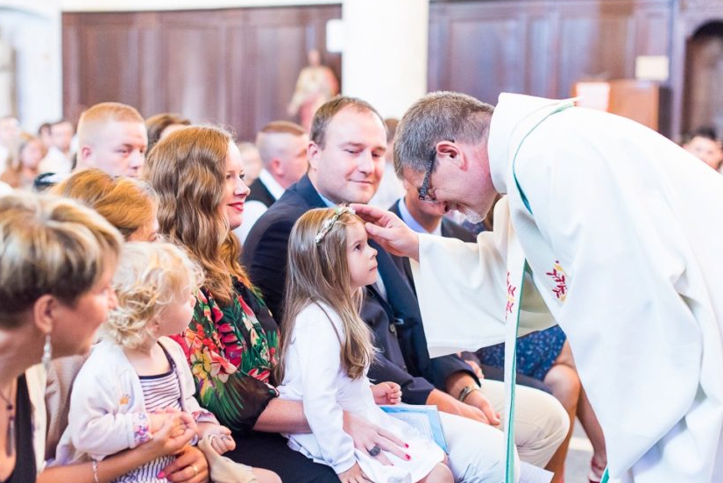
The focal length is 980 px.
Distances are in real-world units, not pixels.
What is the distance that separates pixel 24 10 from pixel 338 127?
38.2 ft

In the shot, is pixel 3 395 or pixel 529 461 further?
pixel 529 461

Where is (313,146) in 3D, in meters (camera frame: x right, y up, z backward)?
(-0.17, 0.34, -3.49)

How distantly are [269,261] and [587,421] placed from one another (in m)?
2.03

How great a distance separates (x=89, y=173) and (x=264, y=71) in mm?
10935

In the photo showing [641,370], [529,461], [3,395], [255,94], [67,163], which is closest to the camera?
[3,395]

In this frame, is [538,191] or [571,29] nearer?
[538,191]

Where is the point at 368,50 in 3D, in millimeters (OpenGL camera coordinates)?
(75, 2049, -10523)

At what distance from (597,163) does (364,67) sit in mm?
8540

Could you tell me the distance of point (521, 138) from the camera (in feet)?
7.52

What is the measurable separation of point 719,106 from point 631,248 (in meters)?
10.3

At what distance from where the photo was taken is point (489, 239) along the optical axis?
295 cm

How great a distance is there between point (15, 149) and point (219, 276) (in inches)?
276

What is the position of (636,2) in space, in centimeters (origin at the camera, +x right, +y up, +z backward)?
(324, 282, -1160)

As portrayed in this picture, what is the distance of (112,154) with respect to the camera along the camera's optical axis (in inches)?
163

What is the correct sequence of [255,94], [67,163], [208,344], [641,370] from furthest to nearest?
[255,94] > [67,163] > [208,344] > [641,370]

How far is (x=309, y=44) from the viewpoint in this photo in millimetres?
12840

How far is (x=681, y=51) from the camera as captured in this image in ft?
37.2

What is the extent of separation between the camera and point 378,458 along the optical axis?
2684 millimetres

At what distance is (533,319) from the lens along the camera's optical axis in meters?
2.87

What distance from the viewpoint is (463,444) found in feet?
9.76

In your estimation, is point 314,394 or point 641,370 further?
point 314,394

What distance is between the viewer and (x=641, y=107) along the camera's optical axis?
37.0ft
